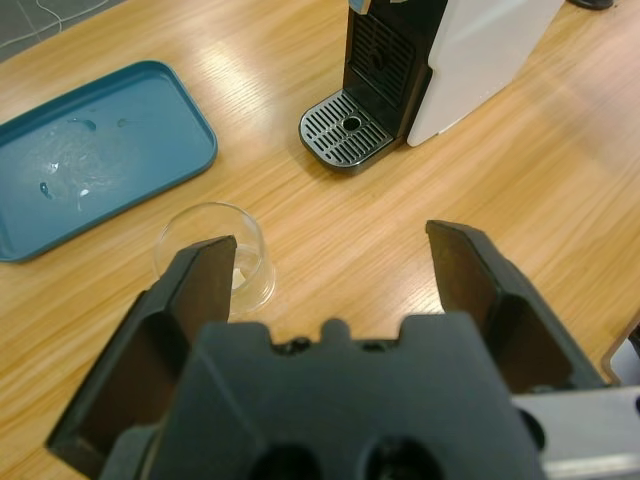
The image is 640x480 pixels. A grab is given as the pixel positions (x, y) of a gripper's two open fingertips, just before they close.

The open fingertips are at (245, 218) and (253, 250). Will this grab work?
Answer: No

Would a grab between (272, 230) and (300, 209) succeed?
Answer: No

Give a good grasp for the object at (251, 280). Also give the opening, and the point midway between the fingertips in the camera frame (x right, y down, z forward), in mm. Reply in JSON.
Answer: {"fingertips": [[172, 288], [258, 207]], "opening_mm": 89, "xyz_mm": [-84, -10, 228]}

